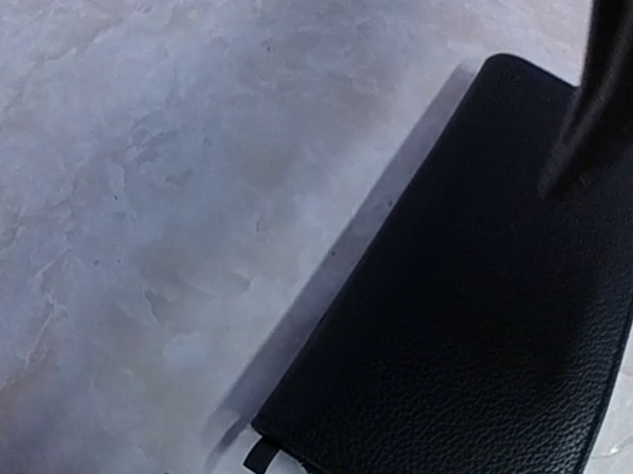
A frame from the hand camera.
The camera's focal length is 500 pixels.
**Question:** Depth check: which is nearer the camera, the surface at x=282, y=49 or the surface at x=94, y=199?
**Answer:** surface at x=94, y=199

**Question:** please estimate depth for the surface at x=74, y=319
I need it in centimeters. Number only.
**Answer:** 17.2

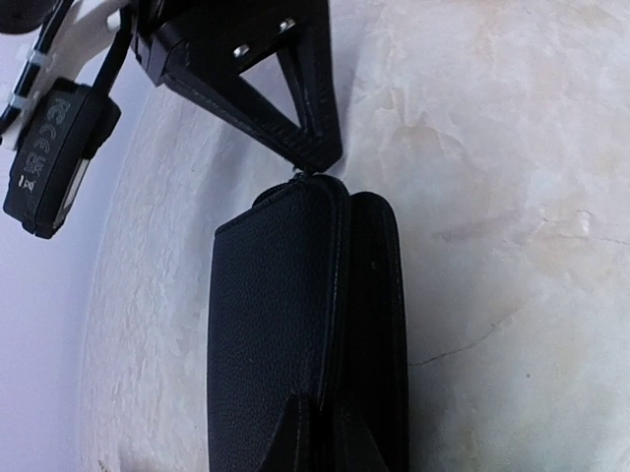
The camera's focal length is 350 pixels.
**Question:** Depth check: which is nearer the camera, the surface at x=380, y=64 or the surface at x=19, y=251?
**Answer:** surface at x=380, y=64

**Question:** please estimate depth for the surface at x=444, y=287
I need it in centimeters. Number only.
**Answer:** 11.7

